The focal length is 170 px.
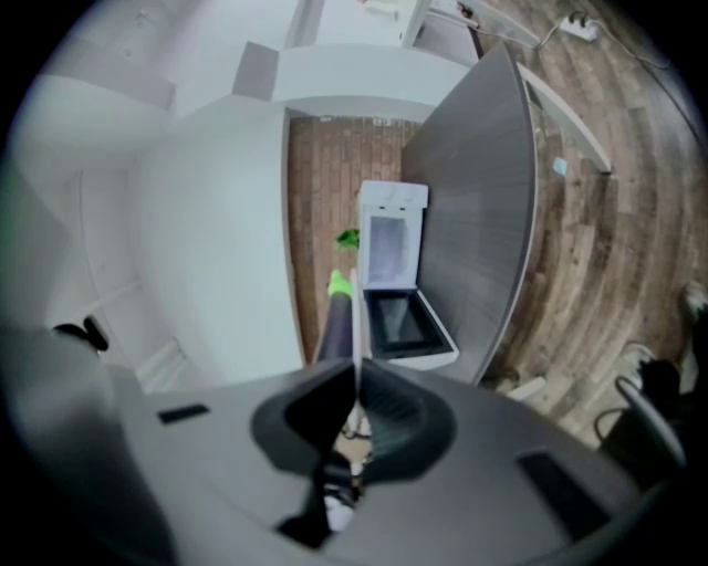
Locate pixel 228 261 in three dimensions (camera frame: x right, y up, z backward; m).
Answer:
(-0.783, 0.117, -0.861)

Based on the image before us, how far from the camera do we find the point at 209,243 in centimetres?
81.7

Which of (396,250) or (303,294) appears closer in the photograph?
(396,250)

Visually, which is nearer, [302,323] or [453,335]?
[453,335]

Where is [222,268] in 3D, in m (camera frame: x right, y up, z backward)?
(-0.840, 0.079, -0.873)

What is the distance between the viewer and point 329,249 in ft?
3.230

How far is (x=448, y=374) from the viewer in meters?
0.425

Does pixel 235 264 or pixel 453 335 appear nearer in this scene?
pixel 453 335

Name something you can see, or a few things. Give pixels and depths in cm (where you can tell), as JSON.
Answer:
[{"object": "plate", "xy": [356, 321]}, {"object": "eggplant", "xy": [334, 321]}, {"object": "white microwave", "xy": [394, 287], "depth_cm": 67.2}]

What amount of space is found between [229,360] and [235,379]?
0.280m

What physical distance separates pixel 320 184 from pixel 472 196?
2.607ft

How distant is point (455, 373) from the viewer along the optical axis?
39.8 centimetres

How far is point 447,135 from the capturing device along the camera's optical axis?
37.1cm

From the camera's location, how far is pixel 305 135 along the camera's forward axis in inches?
29.37

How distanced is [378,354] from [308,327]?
90.1 centimetres

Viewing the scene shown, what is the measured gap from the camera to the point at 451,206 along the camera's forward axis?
1.379 feet

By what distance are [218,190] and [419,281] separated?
1167 millimetres

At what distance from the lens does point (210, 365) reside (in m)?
1.193
